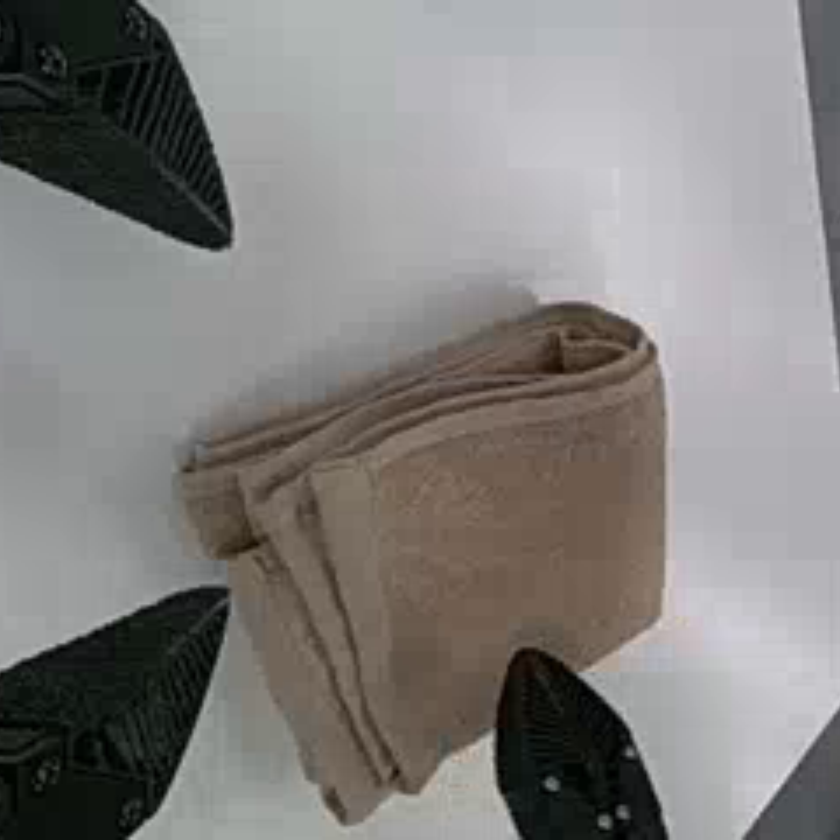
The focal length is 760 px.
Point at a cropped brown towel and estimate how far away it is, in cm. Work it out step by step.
Pixel: (432, 516)
Opposite edges: (255, 643), (663, 458)
Size in the image = sqrt((663 - 255)^2 + (643 - 458)^2) = 448 px
Actual size ≈ 18.8 cm
Depth = focal length * actual size / size in the image = 760 * 18.8 / 448 = 31.9 cm
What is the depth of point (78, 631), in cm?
26.5
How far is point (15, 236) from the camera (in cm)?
21.7
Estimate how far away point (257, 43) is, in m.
0.24
